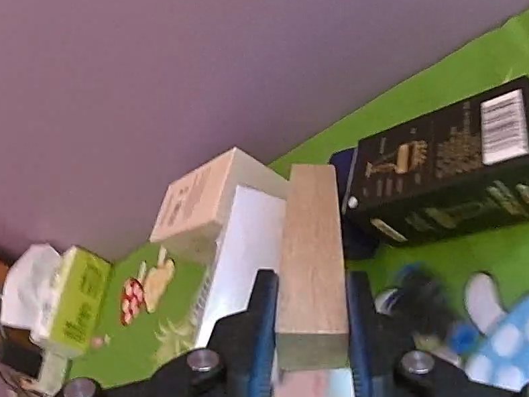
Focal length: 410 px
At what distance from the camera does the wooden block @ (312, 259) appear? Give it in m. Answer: 0.128
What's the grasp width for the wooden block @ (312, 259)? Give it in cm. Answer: 2.0
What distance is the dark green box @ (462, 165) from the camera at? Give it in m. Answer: 0.139
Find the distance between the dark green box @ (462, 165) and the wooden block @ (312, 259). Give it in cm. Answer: 6.1
